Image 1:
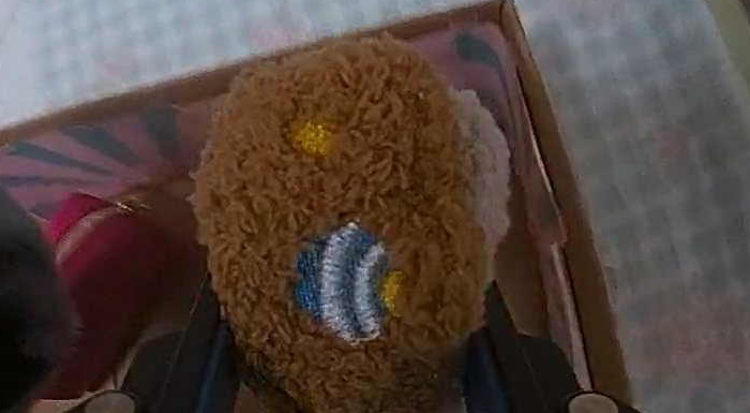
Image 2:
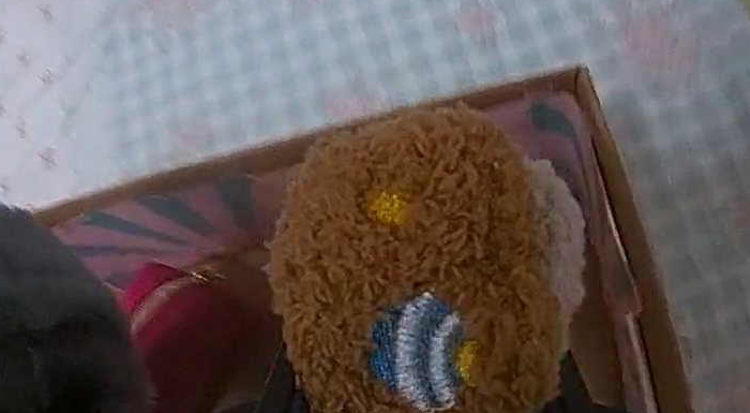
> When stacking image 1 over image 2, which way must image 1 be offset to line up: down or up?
down
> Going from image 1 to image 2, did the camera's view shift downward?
no
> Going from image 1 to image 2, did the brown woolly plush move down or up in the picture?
down
